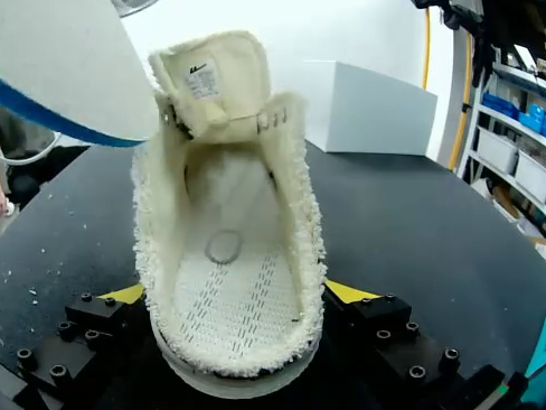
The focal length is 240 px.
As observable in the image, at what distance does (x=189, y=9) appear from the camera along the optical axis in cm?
100.7

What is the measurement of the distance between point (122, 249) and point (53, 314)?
0.070 meters

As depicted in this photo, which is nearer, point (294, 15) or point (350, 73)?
point (350, 73)

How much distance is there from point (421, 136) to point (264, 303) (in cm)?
48.5

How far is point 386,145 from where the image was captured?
39.4 cm

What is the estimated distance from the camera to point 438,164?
16.21 inches

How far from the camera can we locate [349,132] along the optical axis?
0.354 m

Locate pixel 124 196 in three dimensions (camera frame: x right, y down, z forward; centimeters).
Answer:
(-14.1, -0.8, 19.5)

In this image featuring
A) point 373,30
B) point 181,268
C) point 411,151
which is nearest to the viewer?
point 181,268

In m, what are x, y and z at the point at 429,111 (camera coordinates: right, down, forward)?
(0.335, -0.189, 0.389)

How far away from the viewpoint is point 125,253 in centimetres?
13.4

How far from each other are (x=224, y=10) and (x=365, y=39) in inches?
41.19

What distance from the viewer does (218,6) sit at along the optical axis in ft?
3.418

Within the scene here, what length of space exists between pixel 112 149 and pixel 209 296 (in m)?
0.332

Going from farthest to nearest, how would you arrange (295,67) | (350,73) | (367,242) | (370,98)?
(295,67) > (370,98) > (350,73) > (367,242)

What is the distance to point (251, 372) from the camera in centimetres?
6.2

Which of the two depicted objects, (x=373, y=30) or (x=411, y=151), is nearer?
(x=411, y=151)

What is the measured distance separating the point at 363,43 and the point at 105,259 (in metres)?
1.955

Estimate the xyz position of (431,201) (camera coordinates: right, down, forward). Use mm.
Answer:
(204, -4, 254)

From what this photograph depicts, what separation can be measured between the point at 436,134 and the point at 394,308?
2304 millimetres

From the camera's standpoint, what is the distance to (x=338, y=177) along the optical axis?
278mm

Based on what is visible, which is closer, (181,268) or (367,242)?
(181,268)

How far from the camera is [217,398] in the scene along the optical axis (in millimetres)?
72
